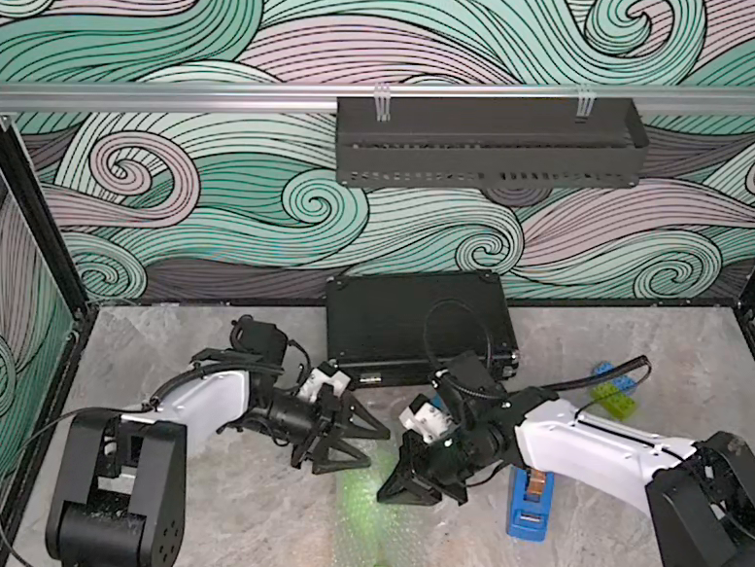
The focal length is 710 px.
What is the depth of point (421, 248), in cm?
120.6
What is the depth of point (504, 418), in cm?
71.8
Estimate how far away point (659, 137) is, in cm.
104.8
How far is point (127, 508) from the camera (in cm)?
56.6
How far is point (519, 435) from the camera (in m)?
0.699
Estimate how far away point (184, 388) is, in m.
0.673
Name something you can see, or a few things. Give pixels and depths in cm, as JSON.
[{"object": "black case", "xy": [421, 337], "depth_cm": 81.8}]
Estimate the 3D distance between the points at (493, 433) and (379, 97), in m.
0.498
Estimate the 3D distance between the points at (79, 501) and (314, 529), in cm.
44.5
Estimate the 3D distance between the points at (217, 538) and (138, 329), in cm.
43.7
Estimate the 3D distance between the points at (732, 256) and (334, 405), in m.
0.783
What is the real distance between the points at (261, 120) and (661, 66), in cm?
56.2
